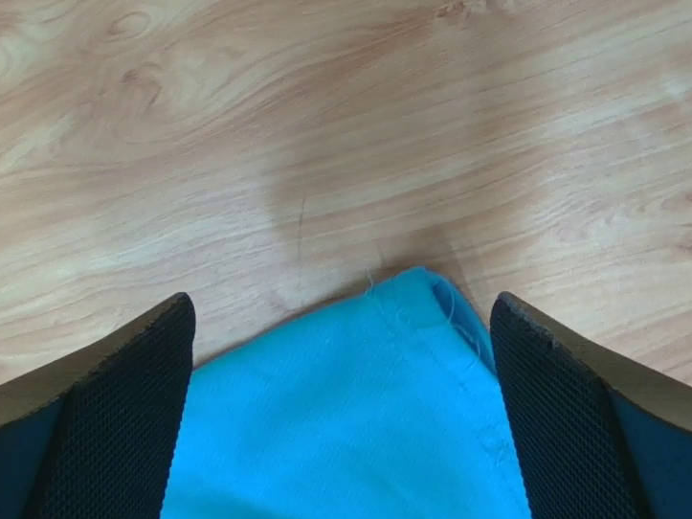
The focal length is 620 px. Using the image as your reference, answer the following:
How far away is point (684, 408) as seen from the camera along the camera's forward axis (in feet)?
0.258

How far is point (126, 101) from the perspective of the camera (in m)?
0.178

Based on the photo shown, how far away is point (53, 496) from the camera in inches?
3.14

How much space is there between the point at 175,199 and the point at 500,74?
0.332 ft

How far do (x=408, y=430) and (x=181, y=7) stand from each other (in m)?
0.147

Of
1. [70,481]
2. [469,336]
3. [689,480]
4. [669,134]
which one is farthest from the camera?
[469,336]

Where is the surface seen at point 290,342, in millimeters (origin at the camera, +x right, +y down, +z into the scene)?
(-18, 26, 199)

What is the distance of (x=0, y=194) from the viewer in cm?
19.4

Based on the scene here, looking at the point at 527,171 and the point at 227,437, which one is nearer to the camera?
the point at 527,171

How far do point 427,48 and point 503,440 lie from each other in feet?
0.413

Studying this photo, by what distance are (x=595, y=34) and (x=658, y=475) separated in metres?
0.123

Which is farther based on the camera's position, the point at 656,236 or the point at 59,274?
the point at 59,274

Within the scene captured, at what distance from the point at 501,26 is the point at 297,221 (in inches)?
3.11

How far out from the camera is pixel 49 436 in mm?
79

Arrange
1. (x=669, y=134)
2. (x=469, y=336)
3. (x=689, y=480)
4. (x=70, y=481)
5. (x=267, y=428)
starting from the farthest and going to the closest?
1. (x=267, y=428)
2. (x=469, y=336)
3. (x=669, y=134)
4. (x=70, y=481)
5. (x=689, y=480)

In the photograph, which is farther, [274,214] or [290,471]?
[290,471]

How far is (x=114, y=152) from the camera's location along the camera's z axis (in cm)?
18.4

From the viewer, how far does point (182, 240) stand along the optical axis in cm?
19.2

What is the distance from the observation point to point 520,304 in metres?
0.133

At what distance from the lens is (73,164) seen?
18.7 centimetres

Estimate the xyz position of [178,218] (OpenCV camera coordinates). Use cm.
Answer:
(-5.1, -1.3, 18.9)

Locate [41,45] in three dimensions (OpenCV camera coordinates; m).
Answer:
(-0.088, -0.062, 0.175)

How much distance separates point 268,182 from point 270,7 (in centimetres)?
4.9
